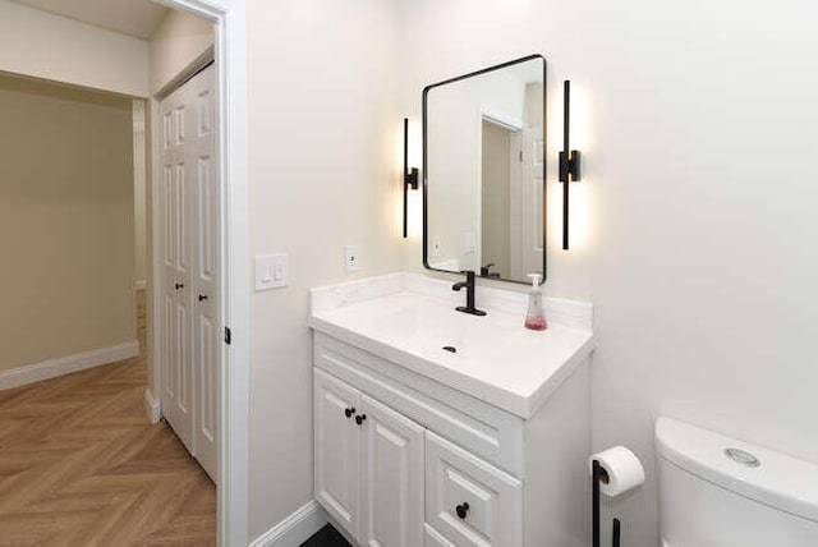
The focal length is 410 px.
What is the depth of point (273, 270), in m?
1.52
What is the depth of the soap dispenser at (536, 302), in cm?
149.2
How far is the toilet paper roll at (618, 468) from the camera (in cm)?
115.8
